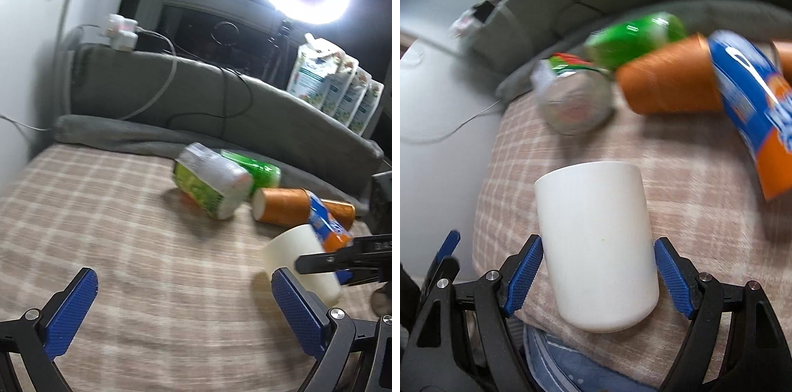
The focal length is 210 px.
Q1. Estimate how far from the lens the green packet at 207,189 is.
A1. About 27.5cm.

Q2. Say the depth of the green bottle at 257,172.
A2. 36.2cm.

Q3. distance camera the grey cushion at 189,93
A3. About 37.8cm.

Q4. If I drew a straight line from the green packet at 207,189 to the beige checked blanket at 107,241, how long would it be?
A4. It's about 14.0cm.

